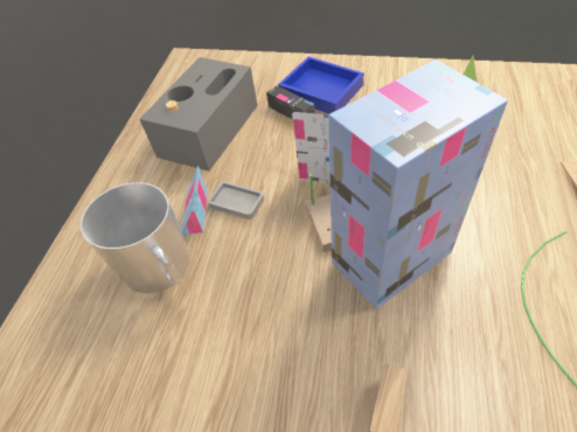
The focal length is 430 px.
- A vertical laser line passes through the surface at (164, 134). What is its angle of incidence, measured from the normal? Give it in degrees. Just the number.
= 90
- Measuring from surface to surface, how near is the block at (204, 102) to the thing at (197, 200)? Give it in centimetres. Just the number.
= 4.4
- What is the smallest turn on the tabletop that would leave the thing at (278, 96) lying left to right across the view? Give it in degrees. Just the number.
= 42
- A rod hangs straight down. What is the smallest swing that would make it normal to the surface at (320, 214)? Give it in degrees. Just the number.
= 0
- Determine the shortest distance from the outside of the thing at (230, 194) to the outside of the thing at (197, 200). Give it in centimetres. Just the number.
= 0.6
